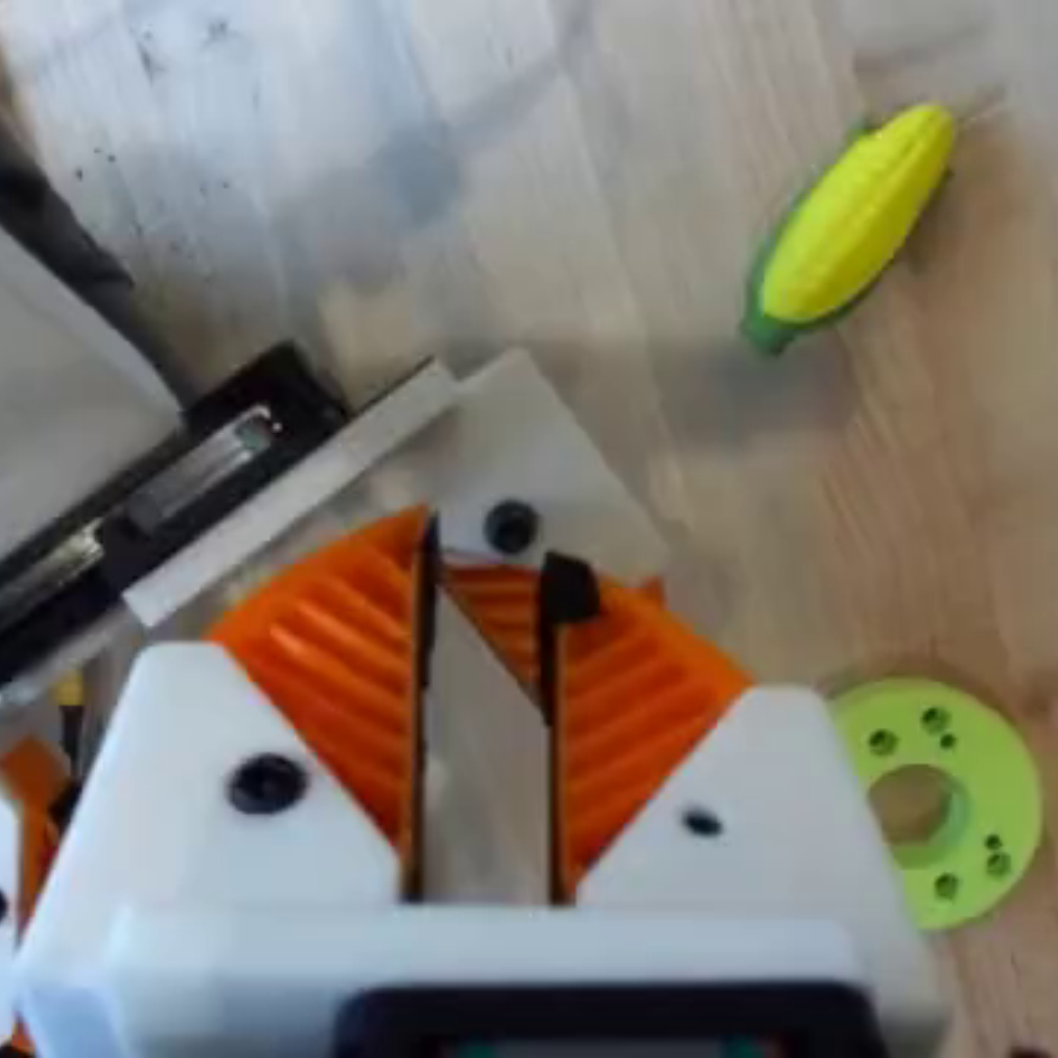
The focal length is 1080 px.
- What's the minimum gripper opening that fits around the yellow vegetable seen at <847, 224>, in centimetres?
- About 3.3 centimetres
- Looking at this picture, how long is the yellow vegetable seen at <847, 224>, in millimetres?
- About 90 millimetres
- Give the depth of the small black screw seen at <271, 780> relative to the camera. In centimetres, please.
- About 13.8 centimetres
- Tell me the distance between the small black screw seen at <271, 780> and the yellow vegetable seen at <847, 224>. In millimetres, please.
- About 272 millimetres
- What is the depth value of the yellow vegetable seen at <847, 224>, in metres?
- About 0.334 metres
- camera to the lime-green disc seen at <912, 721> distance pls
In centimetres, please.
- About 36.6 centimetres
